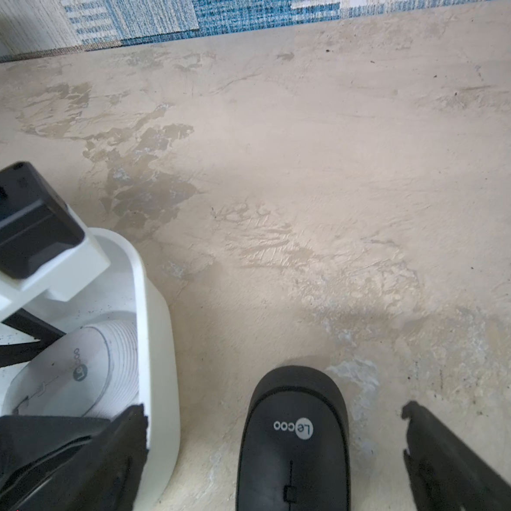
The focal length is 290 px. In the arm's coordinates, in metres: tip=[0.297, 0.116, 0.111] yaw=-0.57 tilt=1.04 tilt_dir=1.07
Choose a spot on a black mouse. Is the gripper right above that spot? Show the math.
Black mouse: pixel (293, 475)
Going straight down, the gripper lands at: (293, 439)
Offset right in the picture ≈ -0.001 m
Offset up in the picture ≈ -0.014 m
Picture right, in the arm's axes = (cos(yaw), sin(yaw)) = (cos(-0.57), sin(-0.57)) = (0.842, -0.540)
Picture up, in the arm's axes = (-sin(yaw), cos(yaw)) = (0.540, 0.842)
Move = offset right × picture right + offset up × picture up = -0.001 × (0.842, -0.540) + (-0.014) × (0.540, 0.842) = (-0.008, -0.011) m
Target = tip + move = (0.297, 0.116) + (-0.008, -0.011) = (0.289, 0.105) m
Length of the move = √((-0.008)² + (-0.011)²) = 0.014 m
Lined up (within 0.02 m)? 0.014 < 0.02, so yes
